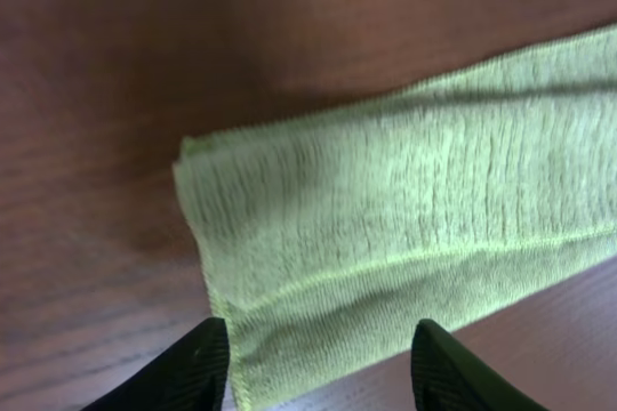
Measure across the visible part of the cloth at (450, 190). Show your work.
Real size ~ 12.3 cm
Edge pixels: (421, 82), (484, 315)
Size in pixels = sqrt((484 - 421)**2 + (315 - 82)**2) = 241 px
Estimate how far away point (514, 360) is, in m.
0.208
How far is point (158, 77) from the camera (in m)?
0.151
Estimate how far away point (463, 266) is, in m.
0.188
